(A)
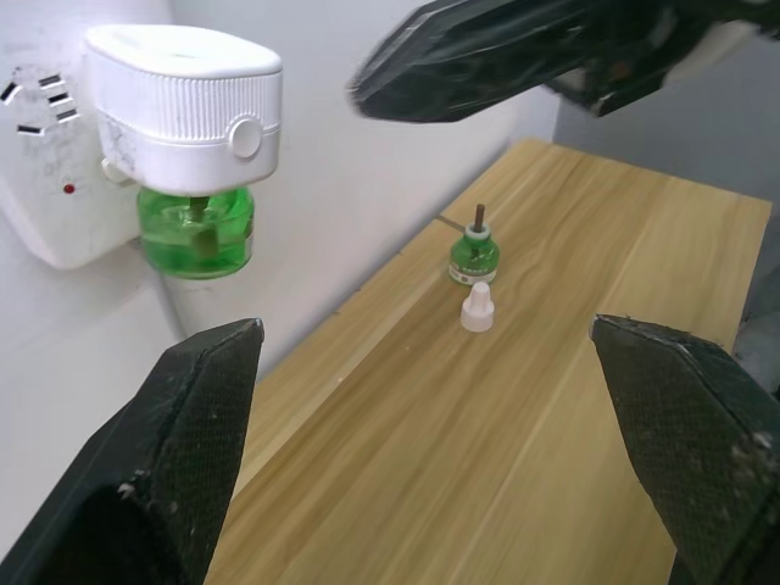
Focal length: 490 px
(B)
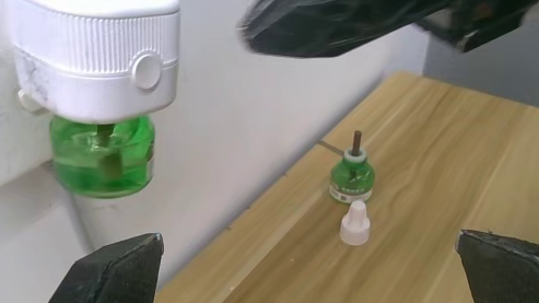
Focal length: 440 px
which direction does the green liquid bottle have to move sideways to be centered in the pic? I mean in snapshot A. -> right
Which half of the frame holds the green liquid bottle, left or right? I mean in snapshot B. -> left
